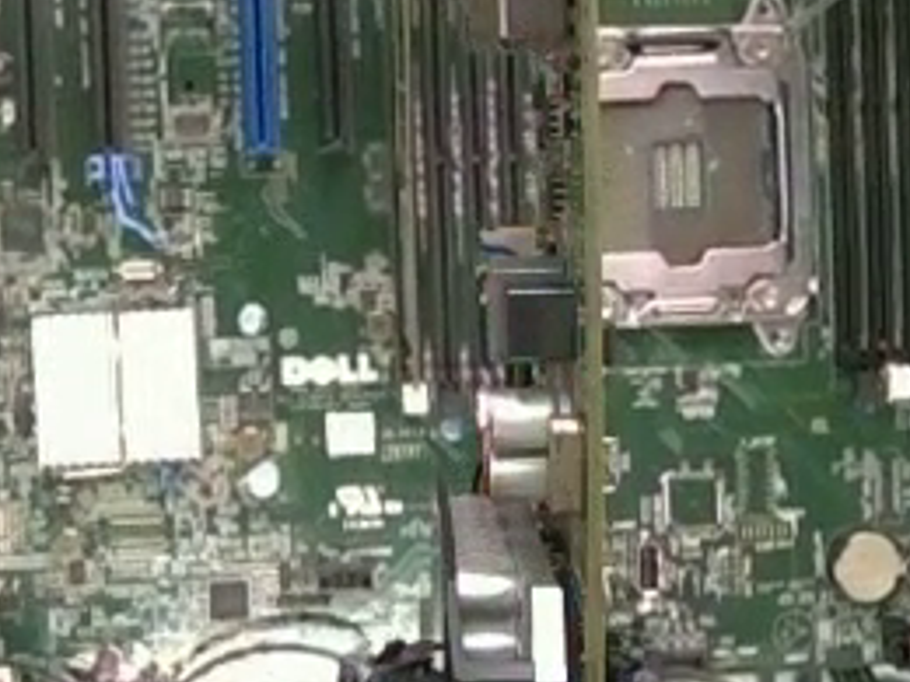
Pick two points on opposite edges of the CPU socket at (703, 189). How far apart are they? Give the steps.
Actual span ~ 8.2 cm
Opposite edges: (703, 29), (703, 323)
Span in the image = 323 - 29 = 294 px
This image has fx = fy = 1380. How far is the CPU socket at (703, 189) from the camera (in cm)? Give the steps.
Depth = focal length * actual span / span in the image = 1380 * 8.2 / 294 = 38.5 cm
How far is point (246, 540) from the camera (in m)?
0.384
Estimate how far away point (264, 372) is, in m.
0.383
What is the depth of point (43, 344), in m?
0.373
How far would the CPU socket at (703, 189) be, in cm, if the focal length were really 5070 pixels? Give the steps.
Depth = focal length * actual span / span in the image = 5070 * 8.2 / 294 = 141.4 cm
